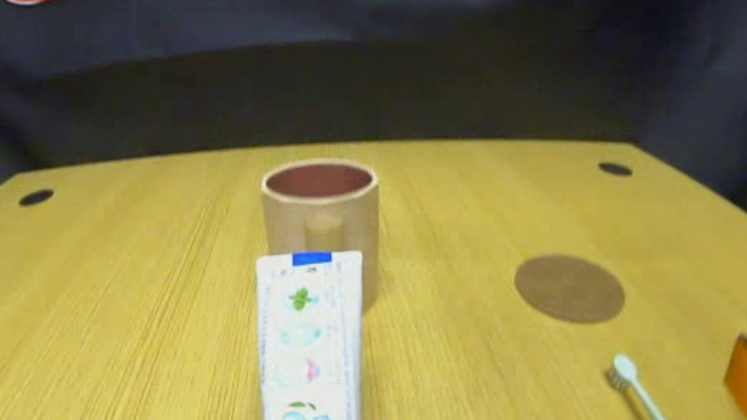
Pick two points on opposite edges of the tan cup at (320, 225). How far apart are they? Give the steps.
Physical span ≈ 6.8 cm
Opposite edges: (265, 225), (379, 225)
Span in the image = 379 − 265 = 114 px
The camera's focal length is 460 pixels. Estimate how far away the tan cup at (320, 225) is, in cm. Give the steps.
Distance from the camera = focal length × physical span ÷ span in the image = 460 × 6.8 ÷ 114 = 27.4 cm
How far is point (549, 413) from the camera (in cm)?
21.6
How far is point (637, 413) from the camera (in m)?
0.203
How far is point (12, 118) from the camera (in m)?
0.591
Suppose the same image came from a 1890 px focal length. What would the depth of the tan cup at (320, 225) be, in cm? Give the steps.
Distance from the camera = focal length × physical span ÷ span in the image = 1890 × 6.8 ÷ 114 = 112.7 cm
